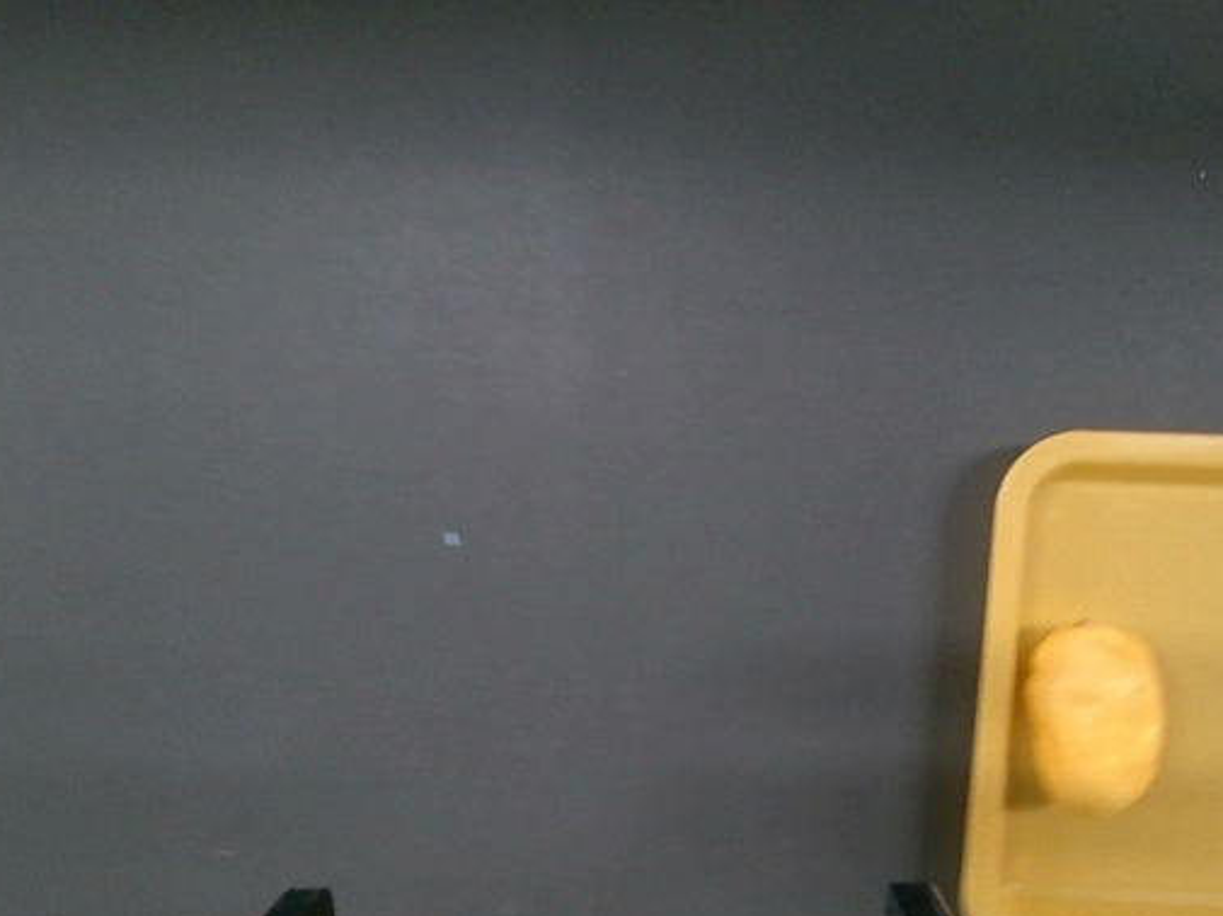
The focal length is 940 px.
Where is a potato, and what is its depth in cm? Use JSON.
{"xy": [1093, 691], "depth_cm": 43.2}
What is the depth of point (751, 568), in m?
0.476
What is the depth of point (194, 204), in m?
0.461
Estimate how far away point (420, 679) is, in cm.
49.5
